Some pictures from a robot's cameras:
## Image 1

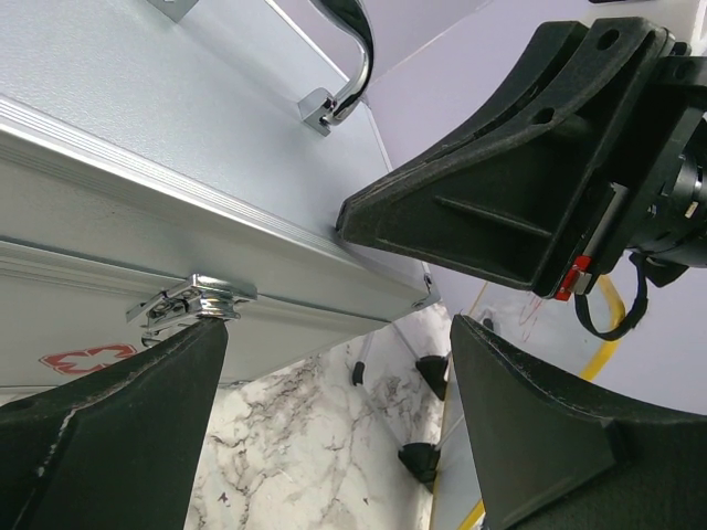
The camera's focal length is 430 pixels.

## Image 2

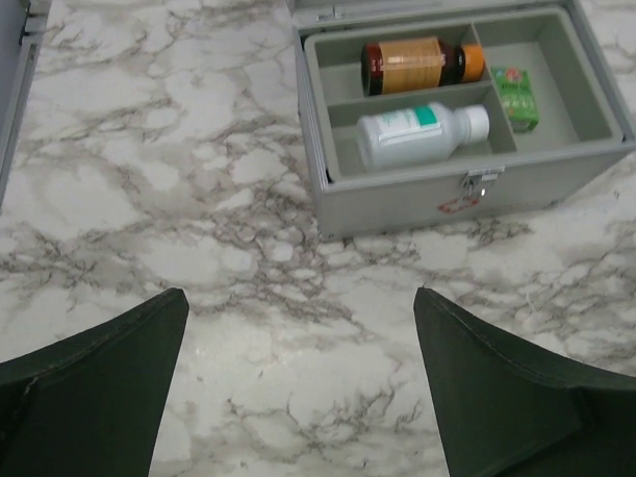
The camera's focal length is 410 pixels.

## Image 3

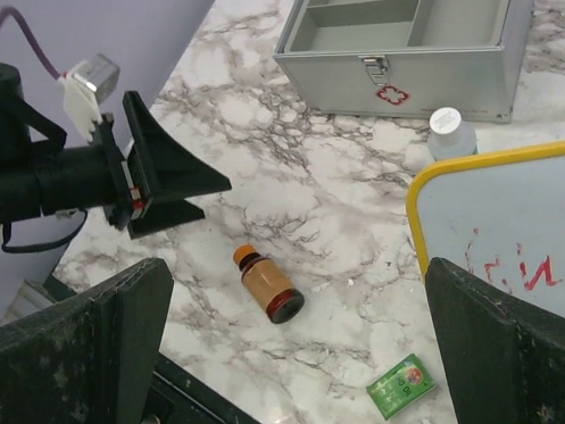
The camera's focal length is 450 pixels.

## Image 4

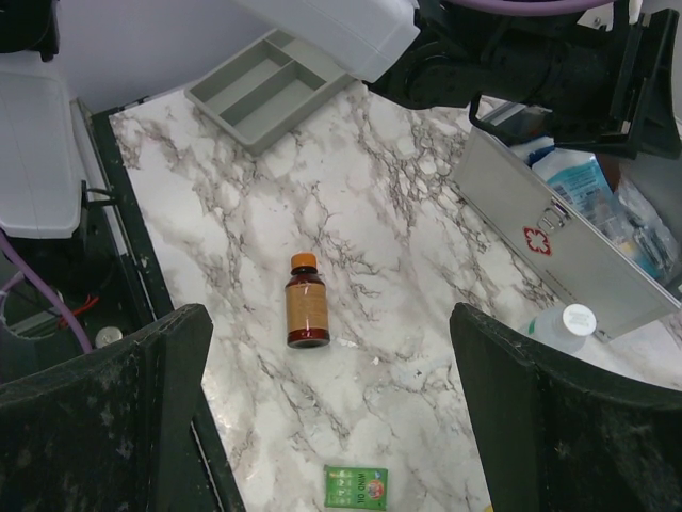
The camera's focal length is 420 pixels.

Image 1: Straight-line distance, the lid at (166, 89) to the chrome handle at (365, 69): 8.8cm.
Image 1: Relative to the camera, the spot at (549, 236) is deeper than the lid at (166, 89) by 4.6cm.
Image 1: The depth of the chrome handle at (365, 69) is 17.9cm.
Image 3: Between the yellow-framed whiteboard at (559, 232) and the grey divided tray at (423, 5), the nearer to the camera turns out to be the yellow-framed whiteboard.
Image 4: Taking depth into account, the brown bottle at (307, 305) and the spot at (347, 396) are 10.3cm apart.
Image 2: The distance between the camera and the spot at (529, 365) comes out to 7.8cm.
